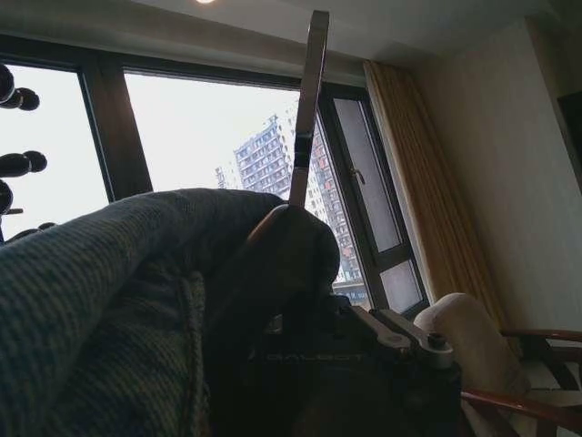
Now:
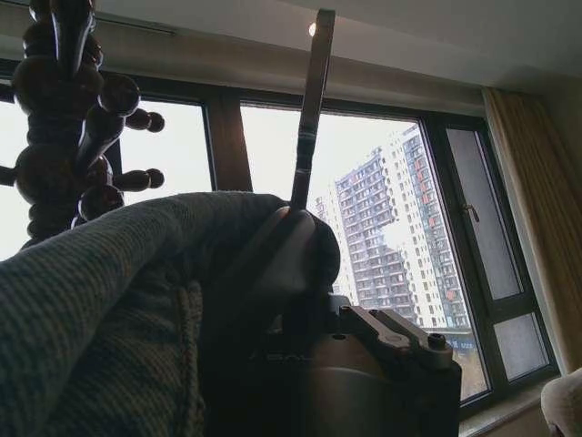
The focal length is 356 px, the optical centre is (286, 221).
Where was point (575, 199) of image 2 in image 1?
[438, 161]
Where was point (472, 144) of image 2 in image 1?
[357, 113]
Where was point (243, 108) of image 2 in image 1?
[127, 76]
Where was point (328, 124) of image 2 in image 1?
[222, 94]
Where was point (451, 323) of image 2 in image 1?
[349, 277]
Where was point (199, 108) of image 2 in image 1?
[75, 75]
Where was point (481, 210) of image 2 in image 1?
[366, 174]
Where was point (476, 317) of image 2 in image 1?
[366, 268]
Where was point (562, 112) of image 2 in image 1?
[427, 85]
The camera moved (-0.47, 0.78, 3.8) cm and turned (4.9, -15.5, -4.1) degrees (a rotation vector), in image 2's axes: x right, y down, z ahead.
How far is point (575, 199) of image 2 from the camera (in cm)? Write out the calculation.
Match in image 1: (438, 161)
Lens distortion: small
With the camera's turn undone = (438, 161) rotated by (-4.9, 15.5, 4.1) degrees = (572, 201)
Shift in x = 572 - 575 = -3 px, too small to triangulate
Depth by eye ≈ 194.1 cm
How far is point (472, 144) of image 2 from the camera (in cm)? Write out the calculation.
Match in image 1: (357, 113)
Lens distortion: small
With the camera's turn undone = (357, 113) rotated by (-4.9, 15.5, 4.1) degrees = (470, 146)
Shift in x = 470 - 472 = -2 px, too small to triangulate
Depth by eye ≈ 220.6 cm
